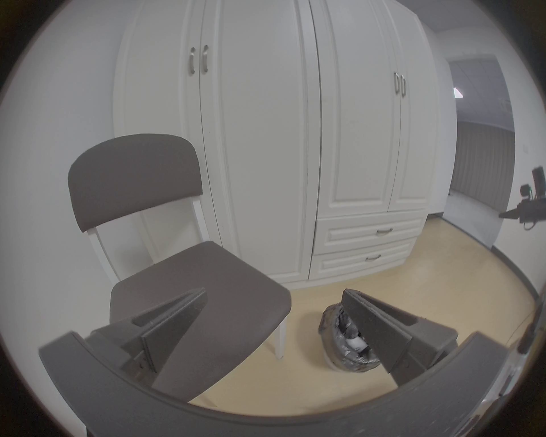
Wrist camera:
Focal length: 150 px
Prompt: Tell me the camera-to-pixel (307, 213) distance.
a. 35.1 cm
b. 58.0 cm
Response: b. 58.0 cm

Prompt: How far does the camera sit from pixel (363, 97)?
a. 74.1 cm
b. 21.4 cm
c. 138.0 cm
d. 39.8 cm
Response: d. 39.8 cm

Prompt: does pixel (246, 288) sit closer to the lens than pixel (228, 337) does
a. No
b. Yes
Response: a. No

